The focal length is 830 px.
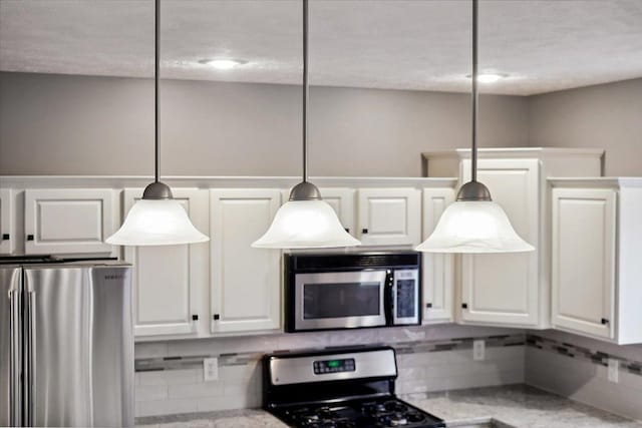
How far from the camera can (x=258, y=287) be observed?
424 cm

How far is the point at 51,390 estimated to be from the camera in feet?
10.4

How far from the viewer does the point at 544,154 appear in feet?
14.3

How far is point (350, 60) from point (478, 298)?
160 cm

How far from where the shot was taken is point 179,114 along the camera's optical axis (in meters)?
4.44

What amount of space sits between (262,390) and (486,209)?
267 cm

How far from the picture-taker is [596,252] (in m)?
4.06

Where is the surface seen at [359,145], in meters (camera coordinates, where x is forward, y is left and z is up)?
(4.78, -0.22, 0.39)

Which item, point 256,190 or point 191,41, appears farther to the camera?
point 256,190

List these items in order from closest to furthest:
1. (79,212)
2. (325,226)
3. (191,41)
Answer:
(325,226), (191,41), (79,212)

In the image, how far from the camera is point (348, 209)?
4.38m

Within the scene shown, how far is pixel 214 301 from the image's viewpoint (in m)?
4.17

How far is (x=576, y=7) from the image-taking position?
258cm

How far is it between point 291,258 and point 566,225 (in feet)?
4.68

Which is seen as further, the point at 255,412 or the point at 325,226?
the point at 255,412

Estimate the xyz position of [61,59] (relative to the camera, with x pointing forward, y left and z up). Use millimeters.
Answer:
(3715, 1163, 693)

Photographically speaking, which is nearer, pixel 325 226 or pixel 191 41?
pixel 325 226

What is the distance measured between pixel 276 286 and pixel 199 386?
28.2 inches

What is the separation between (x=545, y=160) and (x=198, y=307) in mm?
1954

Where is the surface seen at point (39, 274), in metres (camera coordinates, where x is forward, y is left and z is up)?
(3.15, 1.07, -0.23)

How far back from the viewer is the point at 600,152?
4.46 metres

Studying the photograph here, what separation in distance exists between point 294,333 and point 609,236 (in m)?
1.68

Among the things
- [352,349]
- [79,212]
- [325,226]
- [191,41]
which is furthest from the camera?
[352,349]
